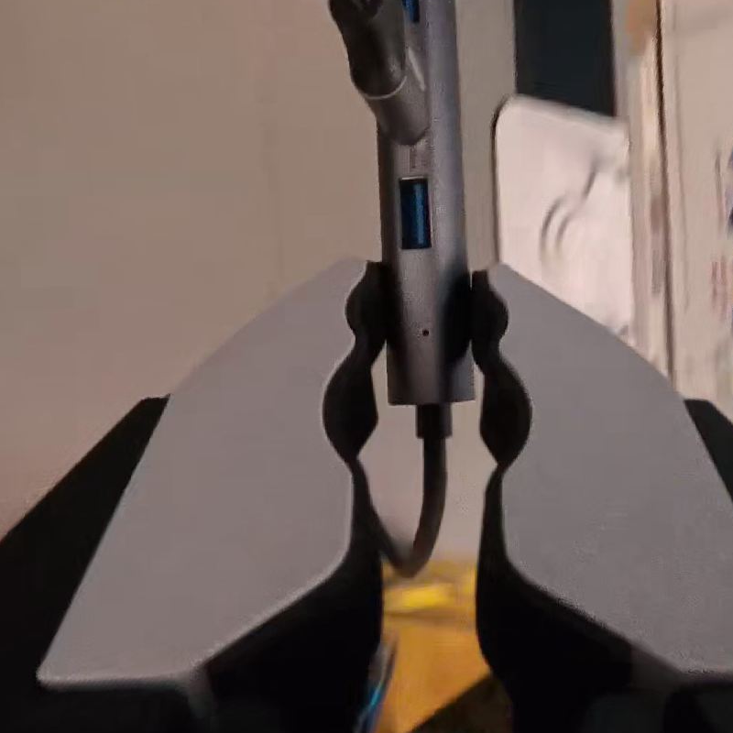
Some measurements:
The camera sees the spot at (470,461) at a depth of 0.513 meters.
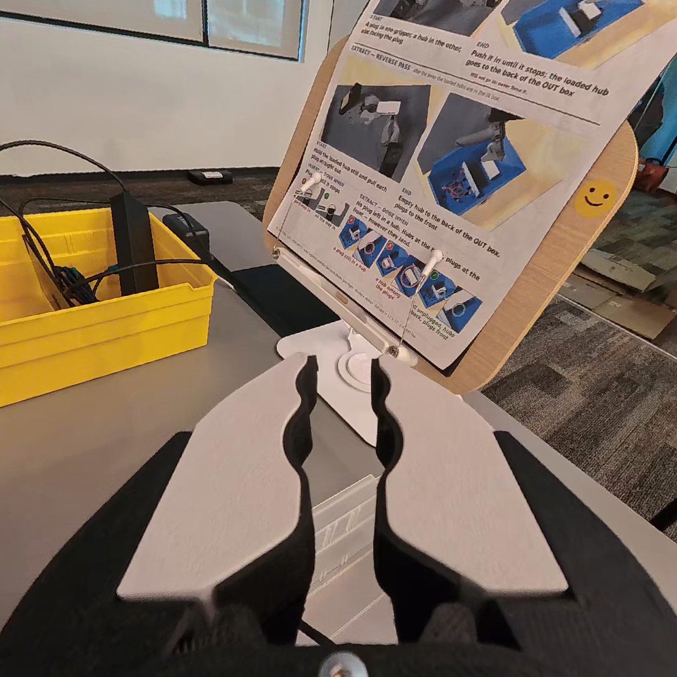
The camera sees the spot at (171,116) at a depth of 2.906 meters.
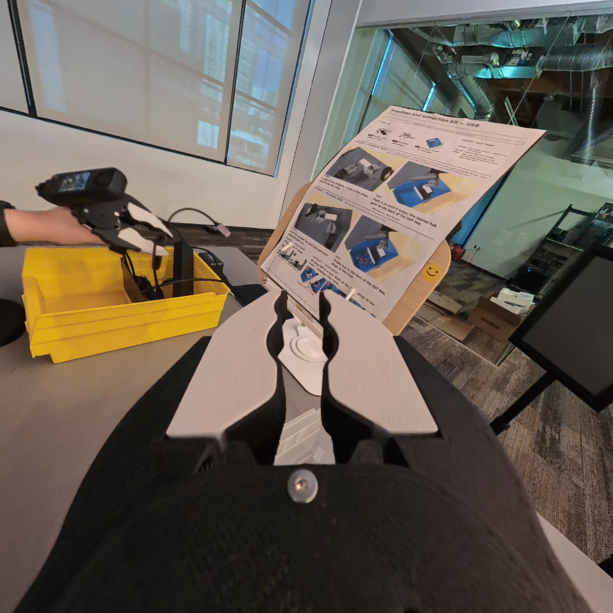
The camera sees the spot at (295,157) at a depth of 3.398 meters.
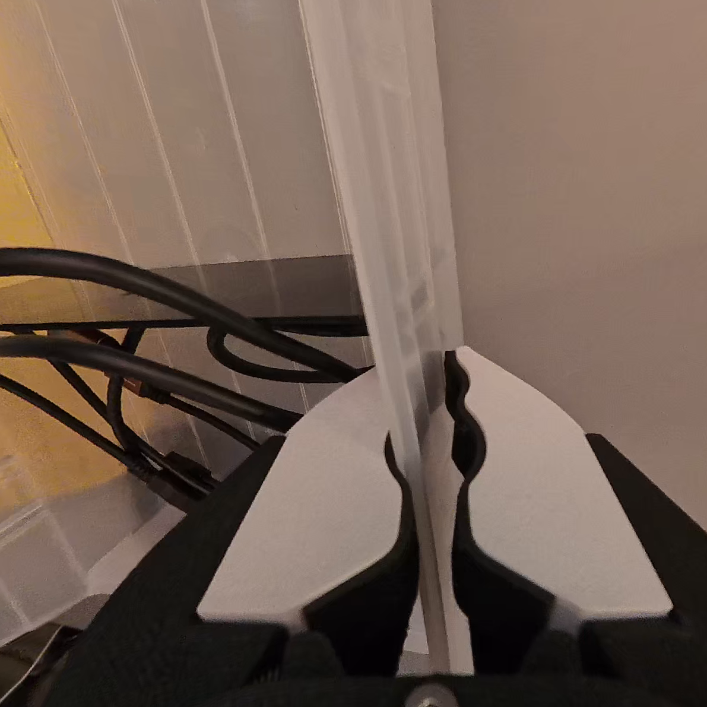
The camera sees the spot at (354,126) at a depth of 0.083 meters.
